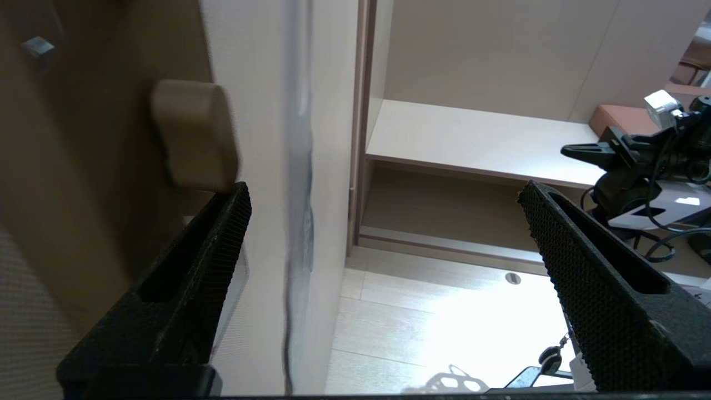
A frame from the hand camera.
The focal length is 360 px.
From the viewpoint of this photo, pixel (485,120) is 146 centimeters away.
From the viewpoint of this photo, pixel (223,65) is 21 centimeters away.
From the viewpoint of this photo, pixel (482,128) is 140 centimeters away.
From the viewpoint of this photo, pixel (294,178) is 41 centimeters away.
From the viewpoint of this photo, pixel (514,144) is 131 centimeters away.
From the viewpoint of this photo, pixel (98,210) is 10 centimeters away.
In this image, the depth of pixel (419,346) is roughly 113 centimeters.
